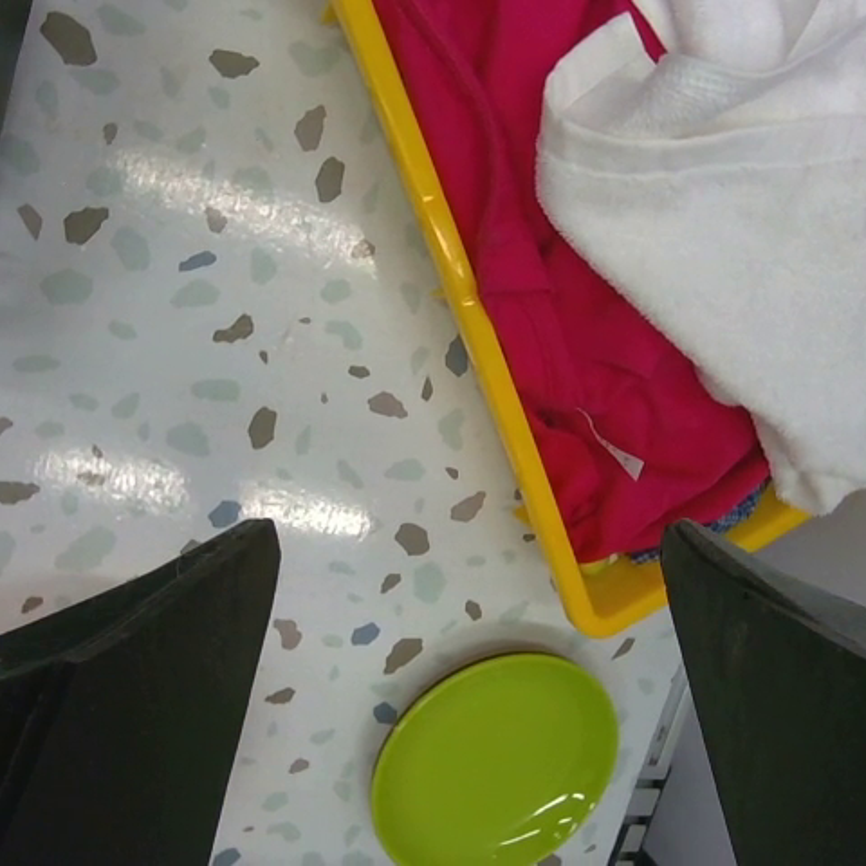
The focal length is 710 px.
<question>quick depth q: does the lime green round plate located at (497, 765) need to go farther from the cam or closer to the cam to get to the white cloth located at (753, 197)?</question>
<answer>Closer.</answer>
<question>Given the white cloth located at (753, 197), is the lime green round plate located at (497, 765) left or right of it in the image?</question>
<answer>Left.</answer>
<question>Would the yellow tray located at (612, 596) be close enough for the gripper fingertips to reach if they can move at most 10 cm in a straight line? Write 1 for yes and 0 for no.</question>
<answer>0</answer>
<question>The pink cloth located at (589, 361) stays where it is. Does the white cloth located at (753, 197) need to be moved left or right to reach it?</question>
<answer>Left.</answer>
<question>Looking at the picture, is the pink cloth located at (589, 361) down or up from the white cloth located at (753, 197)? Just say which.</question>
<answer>Down.</answer>
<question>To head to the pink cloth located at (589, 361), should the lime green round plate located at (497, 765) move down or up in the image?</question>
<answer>Up.</answer>
